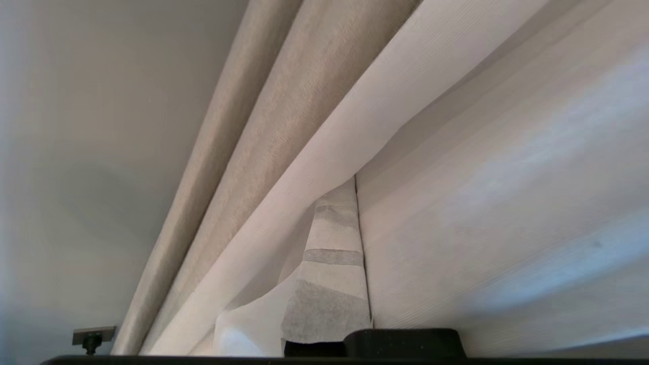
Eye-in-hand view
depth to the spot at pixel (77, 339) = 1.045m
